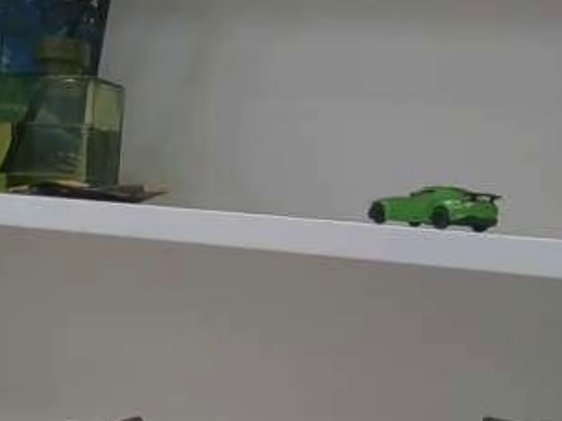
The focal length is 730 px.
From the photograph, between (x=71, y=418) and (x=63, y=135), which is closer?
(x=63, y=135)

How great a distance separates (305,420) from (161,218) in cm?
29.3

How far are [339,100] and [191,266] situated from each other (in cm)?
19.1

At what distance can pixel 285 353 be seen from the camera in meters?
0.615

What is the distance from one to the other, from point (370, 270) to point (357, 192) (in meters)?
0.065

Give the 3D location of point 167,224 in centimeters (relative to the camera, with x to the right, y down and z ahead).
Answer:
(-6.1, 0.8, 38.8)

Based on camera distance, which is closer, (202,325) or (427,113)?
(427,113)

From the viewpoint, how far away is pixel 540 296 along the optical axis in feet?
1.853

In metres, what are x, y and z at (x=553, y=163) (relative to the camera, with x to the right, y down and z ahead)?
(0.210, -0.036, 0.566)

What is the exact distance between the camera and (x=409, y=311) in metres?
0.590

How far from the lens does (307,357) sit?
610mm

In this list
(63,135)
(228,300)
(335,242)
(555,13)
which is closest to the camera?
(335,242)

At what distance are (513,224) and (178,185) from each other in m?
0.283

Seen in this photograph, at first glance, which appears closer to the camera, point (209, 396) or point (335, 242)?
point (335, 242)

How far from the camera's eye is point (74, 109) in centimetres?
52.8

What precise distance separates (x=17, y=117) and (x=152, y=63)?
0.486ft

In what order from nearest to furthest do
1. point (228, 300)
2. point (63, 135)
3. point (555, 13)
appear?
point (63, 135) → point (555, 13) → point (228, 300)

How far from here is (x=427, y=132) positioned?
1.939ft

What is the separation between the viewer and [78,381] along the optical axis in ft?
2.178

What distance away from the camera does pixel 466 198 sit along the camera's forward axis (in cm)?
40.4

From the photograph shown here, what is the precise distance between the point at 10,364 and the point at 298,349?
11.17 inches

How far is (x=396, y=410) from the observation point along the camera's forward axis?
0.590m

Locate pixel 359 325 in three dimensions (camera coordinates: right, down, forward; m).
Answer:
(0.065, 0.096, 0.600)
